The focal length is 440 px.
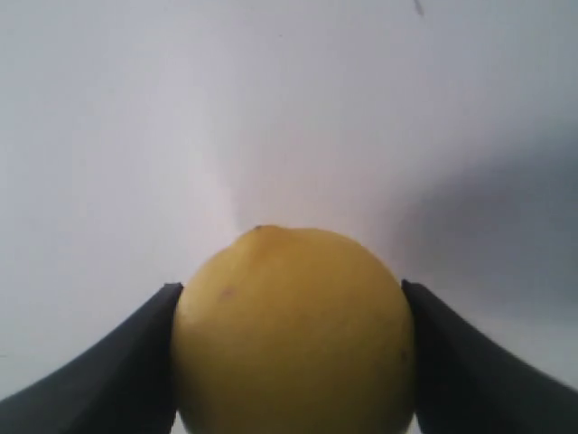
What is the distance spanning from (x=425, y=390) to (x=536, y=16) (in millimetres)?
98

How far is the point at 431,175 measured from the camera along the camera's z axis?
0.137m

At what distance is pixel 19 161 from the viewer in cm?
15.6

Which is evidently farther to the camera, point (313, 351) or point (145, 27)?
point (145, 27)

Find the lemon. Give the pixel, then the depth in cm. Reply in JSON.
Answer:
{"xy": [293, 335], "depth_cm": 8.3}

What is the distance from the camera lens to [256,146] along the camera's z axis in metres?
0.142

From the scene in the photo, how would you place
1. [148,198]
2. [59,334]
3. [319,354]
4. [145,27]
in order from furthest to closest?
[59,334] → [148,198] → [145,27] → [319,354]

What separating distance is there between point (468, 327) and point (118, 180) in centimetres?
11.8

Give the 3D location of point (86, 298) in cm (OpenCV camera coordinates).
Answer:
(-7.8, 3.9, 17.3)

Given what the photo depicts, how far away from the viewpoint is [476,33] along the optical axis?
0.121 meters

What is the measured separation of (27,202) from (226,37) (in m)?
0.095

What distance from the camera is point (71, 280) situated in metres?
0.171

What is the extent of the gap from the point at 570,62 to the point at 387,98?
0.048 m

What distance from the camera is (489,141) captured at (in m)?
0.131

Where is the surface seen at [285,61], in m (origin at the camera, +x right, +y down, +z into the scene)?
(0.000, -0.040, 0.131)

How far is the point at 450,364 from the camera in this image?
8.3 cm

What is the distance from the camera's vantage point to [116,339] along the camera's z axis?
0.087 meters

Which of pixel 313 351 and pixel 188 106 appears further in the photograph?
pixel 188 106
